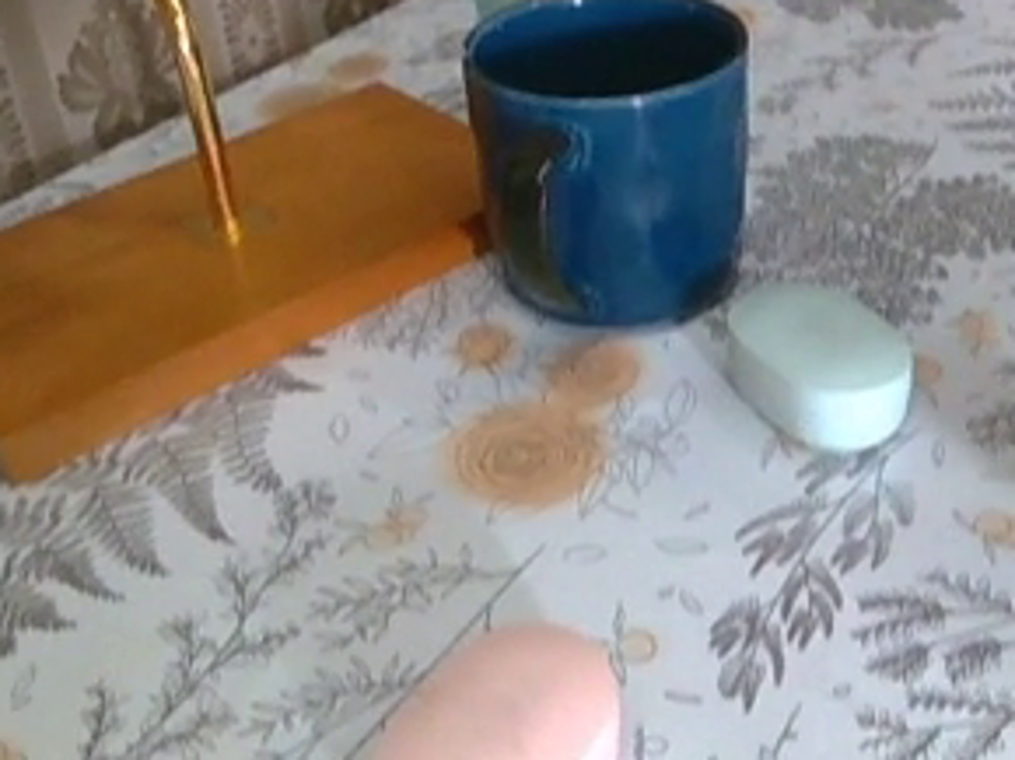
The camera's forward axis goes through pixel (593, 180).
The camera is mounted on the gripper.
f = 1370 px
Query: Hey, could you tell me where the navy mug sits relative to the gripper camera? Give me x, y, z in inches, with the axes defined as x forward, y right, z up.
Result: 15.6, 0.2, 0.3
